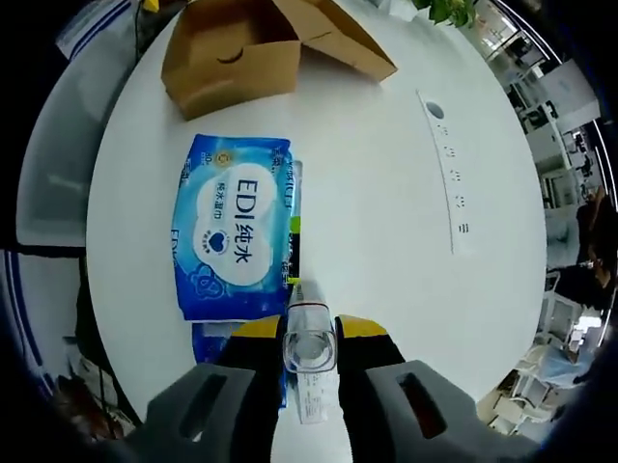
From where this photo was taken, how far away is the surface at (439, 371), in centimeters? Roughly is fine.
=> 22 cm.
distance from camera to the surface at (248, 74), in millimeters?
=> 172 mm.
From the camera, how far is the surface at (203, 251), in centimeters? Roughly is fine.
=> 16 cm.
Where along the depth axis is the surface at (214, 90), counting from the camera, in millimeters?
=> 175 mm.
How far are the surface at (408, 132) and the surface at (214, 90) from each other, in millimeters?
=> 264 mm.
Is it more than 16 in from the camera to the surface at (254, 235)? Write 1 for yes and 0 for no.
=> 0
